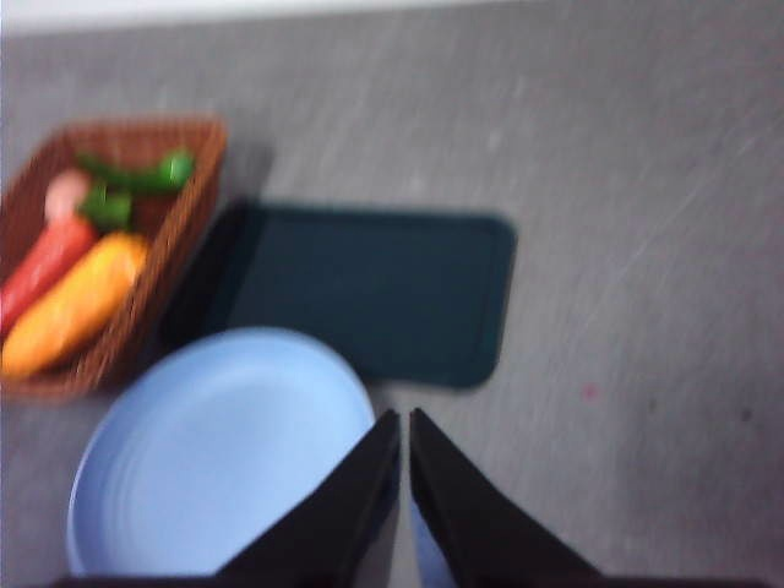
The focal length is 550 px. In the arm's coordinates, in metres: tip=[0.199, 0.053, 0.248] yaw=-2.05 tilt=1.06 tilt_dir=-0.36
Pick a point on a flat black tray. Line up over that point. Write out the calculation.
Flat black tray: at (369, 294)
Spot straight below the gripper: below the image
Error right in the image ≈ -0.072 m
Error up in the image ≈ 0.214 m
Image right, in the arm's axes = (cos(yaw), sin(yaw)) = (cos(-2.05), sin(-2.05)) = (-0.461, -0.887)
Image up, in the arm's axes = (-sin(yaw), cos(yaw)) = (0.887, -0.461)
Move = error right × image right + error up × image up = -0.072 × (-0.461, -0.887) + 0.214 × (0.887, -0.461) = (0.223, -0.035) m
Target = tip + move = (0.199, 0.053) + (0.223, -0.035) = (0.422, 0.018) m
Distance to move = √(0.223² + (-0.035)²) = 0.226 m
Lined up before moving (within 0.02 m)? 0.226 ≥ 0.02, so no
